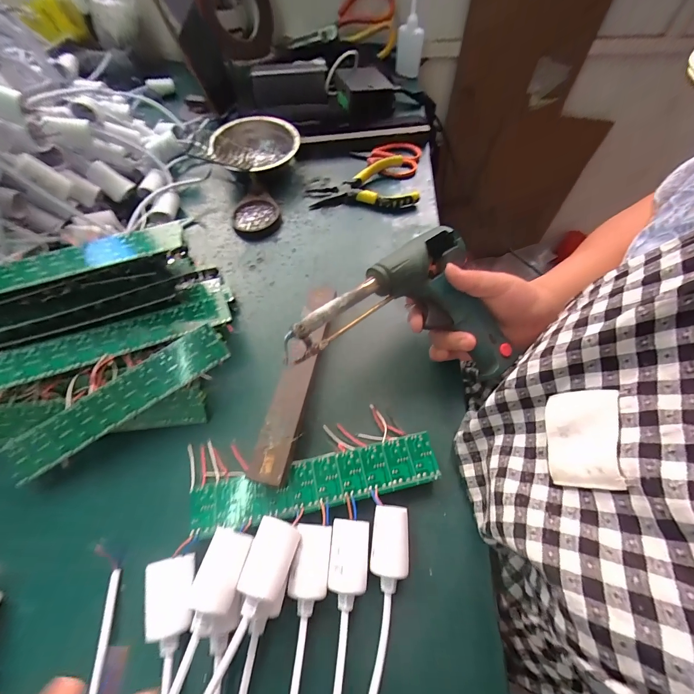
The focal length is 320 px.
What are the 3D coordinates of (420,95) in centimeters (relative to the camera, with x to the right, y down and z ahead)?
(11.6, -39.7, 49.8)

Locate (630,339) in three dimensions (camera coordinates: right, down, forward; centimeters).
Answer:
(16.8, -0.5, 18.8)

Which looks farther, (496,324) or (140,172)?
(140,172)

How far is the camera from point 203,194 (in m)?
0.490

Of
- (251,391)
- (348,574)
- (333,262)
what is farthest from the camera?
(333,262)

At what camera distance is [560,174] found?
2.713 ft

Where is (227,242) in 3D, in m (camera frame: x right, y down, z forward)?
(-0.158, -0.138, 0.417)

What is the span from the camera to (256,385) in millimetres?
353

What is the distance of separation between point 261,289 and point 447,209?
0.652 meters

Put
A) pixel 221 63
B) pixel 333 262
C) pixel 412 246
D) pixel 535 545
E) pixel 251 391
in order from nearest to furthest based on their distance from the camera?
pixel 535 545 < pixel 412 246 < pixel 251 391 < pixel 333 262 < pixel 221 63

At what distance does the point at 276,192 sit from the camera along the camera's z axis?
0.455 metres

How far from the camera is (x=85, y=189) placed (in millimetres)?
393

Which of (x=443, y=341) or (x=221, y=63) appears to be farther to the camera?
(x=221, y=63)

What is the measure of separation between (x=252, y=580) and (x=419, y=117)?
0.633 m

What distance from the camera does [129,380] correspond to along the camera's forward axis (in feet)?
0.895

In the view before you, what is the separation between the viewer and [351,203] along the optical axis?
0.439 metres

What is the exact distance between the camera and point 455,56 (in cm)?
56.0

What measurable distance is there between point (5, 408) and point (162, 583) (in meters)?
0.209

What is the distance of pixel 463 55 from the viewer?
57.1 cm

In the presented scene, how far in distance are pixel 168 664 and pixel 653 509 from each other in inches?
11.88

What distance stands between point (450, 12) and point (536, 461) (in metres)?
0.693

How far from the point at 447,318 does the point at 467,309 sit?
2.0cm

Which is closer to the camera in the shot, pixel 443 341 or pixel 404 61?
pixel 443 341
